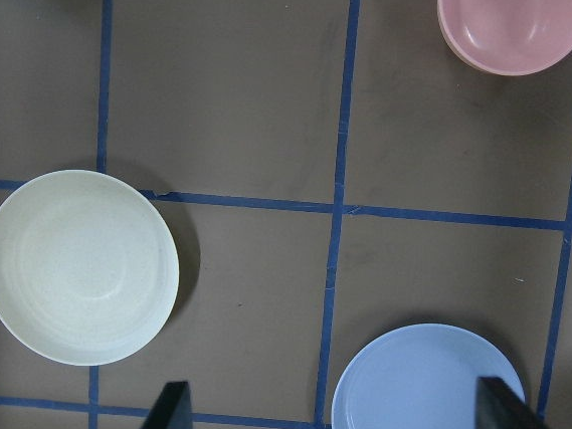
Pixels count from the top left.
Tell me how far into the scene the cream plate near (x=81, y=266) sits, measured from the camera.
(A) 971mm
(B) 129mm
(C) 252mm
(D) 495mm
D
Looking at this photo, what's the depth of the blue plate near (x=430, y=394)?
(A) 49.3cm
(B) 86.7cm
A
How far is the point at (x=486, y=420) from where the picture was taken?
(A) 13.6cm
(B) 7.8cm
A
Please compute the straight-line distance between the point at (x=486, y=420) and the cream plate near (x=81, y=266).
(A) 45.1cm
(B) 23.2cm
A
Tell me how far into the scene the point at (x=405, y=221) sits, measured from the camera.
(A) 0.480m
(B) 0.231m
A
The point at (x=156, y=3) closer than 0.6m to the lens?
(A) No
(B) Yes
B
